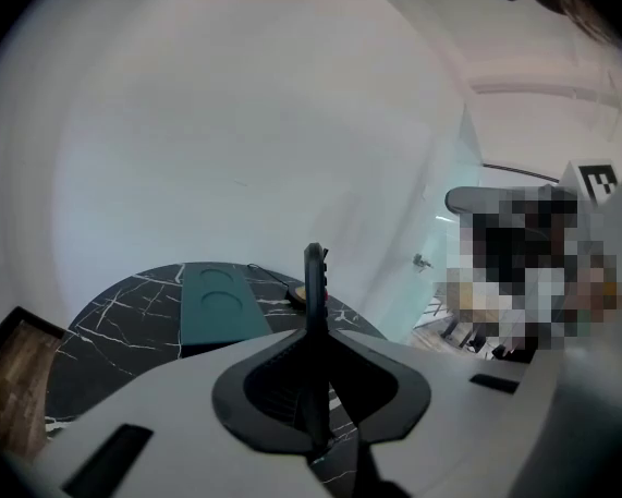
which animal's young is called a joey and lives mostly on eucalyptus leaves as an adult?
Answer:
The koala
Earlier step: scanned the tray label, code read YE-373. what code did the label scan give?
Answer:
YE-373
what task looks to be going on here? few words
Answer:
Unclear, maybe handling items on a table
Compute the depth of the container at [220, 304] in camera coordinates. Report lengths in mm. Leave out the unit.
Answer:
293
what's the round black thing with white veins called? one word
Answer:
Table
Work out how far the container at [220, 304] is from pixel [380, 177]. Report lengths in mm. Leave out the unit.
Answer:
832
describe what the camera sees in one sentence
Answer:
A black gripper points toward a round black table with white veining, which holds a green tray-like object and a small dark and yellow item, with a white wall behind and a pixelated area on the right.
